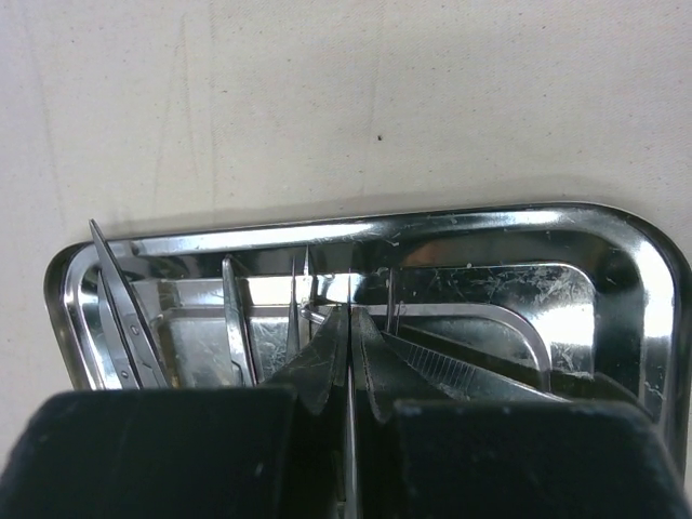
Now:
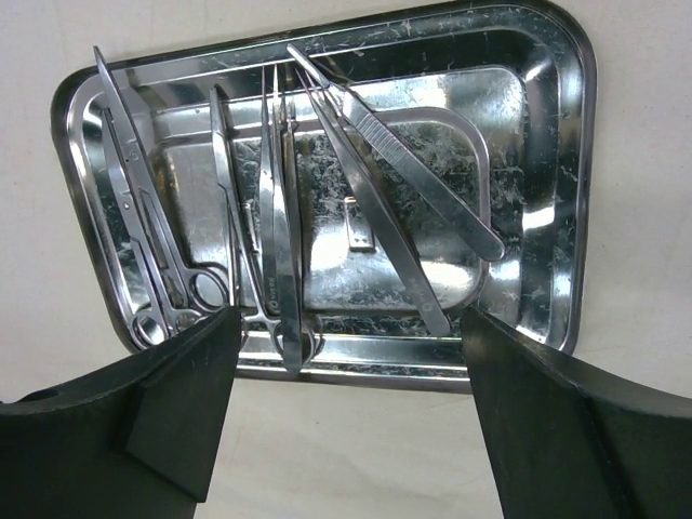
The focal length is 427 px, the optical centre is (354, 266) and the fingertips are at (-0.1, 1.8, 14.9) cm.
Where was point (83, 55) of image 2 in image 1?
[82, 221]
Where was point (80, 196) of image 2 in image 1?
[78, 362]
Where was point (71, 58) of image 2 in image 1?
[69, 223]
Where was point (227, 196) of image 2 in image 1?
[242, 374]
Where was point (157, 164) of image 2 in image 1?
[161, 335]
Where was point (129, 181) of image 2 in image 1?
[128, 352]
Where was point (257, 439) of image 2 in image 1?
out of view
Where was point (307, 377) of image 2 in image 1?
out of view
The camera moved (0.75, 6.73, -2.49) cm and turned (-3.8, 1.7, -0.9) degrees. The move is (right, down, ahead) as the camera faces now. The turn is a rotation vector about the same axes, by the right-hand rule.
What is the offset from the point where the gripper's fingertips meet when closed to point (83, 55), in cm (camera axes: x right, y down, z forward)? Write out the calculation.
Same point in image 1: (82, 221)
Lens distortion: small
Without the rotation = (82, 221) rotated by (3.8, -1.7, 0.9) degrees = (62, 186)
Parallax in y = 186 - 55 = 131 px
Pixels from centre = 186 - 266 = -80 px
Depth = (focal length · move down - pixels from centre · move ahead) / parallax = (427 · 6.73 - (-80) · (-2.49)) / 131 = (2873.71 - 199.2) / 131 = 2674.51 / 131 = 20.4 cm
Right of the camera ≈ -13.2 cm
Down from the camera ≈ -10.2 cm
From the fingertips = (right, down, depth) - fingertips = (-13.2, -10.2, 20.4) - (-0.1, 1.8, 14.9) = (-13.1, -12.0, 5.5) cm
Between the fingers? no
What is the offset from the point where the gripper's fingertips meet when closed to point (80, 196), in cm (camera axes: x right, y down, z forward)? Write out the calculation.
Same point in image 1: (78, 362)
Lens distortion: small
Without the rotation = (78, 362) rotated by (3.8, -1.7, 0.9) degrees = (62, 330)
Parallax in y = 330 - 196 = 134 px
Pixels from centre = 330 - 266 = 64 px
Depth = (focal length · move down - pixels from centre · move ahead) / parallax = (427 · 6.73 - 64 · (-2.49)) / 134 = (2873.71 - (-159.36)) / 134 = 3033.07 / 134 = 22.6 cm
Right of the camera ≈ -14.7 cm
Down from the camera ≈ -3.8 cm
From the fingertips = (right, down, depth) - fingertips = (-14.7, -3.8, 22.6) - (-0.1, 1.8, 14.9) = (-14.6, -5.6, 7.7) cm
Between the fingers? no
